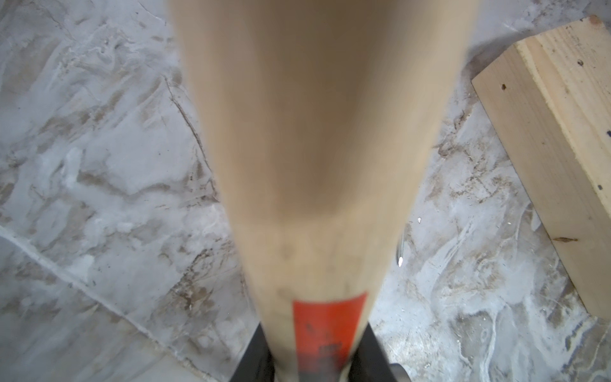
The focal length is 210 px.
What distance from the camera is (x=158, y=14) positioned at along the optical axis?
18.6 cm

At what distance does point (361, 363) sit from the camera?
0.067 metres

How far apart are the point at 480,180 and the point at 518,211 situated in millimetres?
38

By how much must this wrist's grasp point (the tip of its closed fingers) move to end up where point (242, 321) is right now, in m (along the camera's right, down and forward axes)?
(-0.042, 0.031, 0.057)

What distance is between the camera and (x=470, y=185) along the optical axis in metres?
0.178

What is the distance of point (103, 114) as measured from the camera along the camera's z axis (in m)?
0.170

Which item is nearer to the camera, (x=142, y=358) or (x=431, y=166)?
(x=142, y=358)

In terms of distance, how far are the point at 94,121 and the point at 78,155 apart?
1.08 inches

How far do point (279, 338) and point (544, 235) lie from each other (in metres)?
0.238

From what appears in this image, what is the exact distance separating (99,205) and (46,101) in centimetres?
9.2

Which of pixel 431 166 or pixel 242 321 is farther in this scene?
pixel 431 166

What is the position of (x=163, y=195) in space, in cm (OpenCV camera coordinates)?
(-10.4, -0.3, 16.3)

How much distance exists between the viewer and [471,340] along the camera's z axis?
0.522 ft

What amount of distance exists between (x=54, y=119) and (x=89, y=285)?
0.124 m

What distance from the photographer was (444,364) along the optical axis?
155mm

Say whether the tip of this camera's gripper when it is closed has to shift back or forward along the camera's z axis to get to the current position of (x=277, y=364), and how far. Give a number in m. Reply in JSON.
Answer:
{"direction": "back", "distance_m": 0.028}

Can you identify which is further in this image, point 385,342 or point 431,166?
point 431,166

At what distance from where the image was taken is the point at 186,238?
0.159m

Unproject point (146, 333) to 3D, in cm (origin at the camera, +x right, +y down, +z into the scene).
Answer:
(-10.7, 8.6, 14.7)

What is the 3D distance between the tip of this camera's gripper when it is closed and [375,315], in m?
0.088

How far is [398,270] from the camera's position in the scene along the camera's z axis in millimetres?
164

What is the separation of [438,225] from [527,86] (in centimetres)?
11.2

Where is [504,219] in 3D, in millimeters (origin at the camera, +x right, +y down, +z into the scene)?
(167, 15, 176)

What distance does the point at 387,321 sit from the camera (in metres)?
0.158

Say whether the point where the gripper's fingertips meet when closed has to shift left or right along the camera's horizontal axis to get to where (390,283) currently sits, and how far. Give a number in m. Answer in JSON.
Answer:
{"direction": "right", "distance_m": 0.067}
